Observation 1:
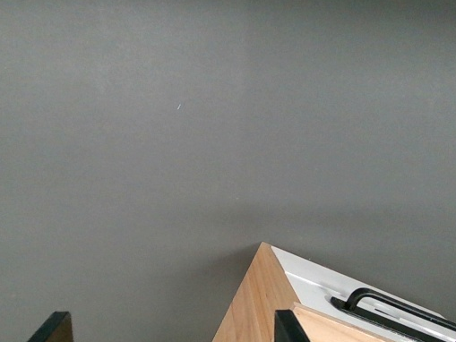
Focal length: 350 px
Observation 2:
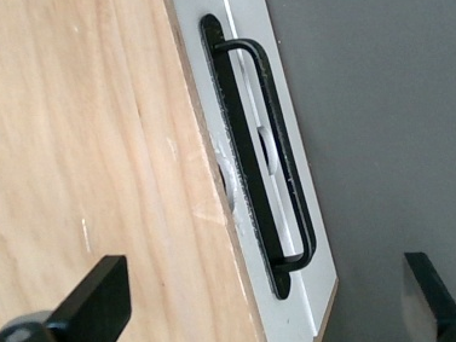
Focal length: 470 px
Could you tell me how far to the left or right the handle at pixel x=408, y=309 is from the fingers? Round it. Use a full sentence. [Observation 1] With respect to the gripper tips, the lateral displacement of the handle at pixel x=408, y=309 is 11 inches to the right.
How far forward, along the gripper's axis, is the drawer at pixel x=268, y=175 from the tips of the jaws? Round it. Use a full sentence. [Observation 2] Ignoring sideways offset, the drawer at pixel x=268, y=175 is ahead of the fingertips along the gripper's axis by 7 inches.
